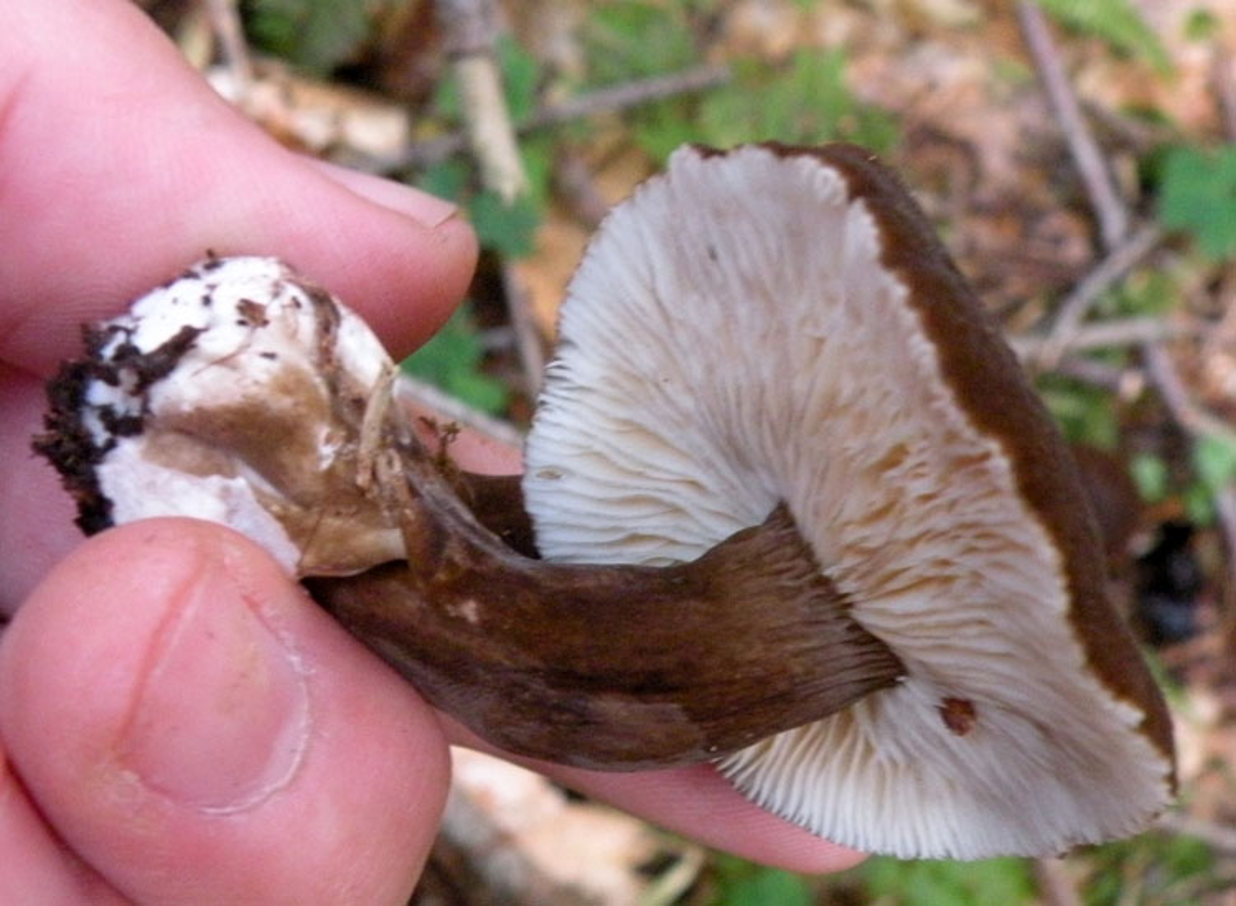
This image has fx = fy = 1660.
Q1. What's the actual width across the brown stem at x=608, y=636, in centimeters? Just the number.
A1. 1.1

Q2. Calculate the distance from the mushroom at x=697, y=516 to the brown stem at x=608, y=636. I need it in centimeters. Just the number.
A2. 1.0

